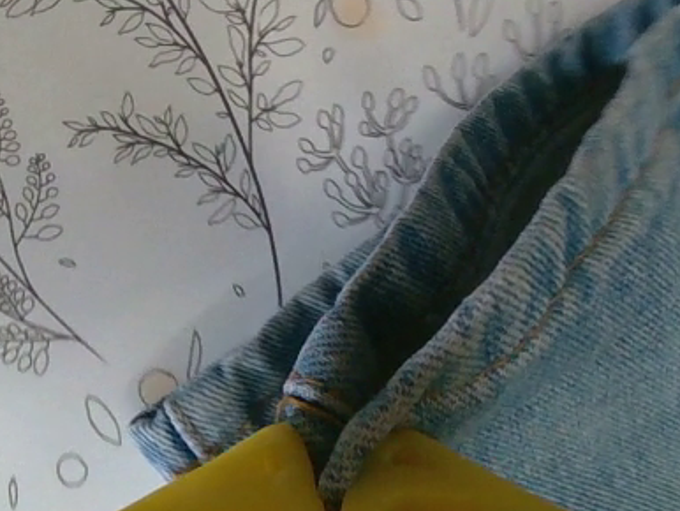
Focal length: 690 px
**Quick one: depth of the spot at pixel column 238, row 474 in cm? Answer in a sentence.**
The spot at pixel column 238, row 474 sits 7.9cm from the camera.

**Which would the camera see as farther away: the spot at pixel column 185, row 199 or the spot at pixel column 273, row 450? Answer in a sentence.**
Given the spot at pixel column 185, row 199 and the spot at pixel column 273, row 450, the farther one from the lens is the spot at pixel column 185, row 199.

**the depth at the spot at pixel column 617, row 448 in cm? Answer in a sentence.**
The spot at pixel column 617, row 448 is at a depth of 16.0cm.

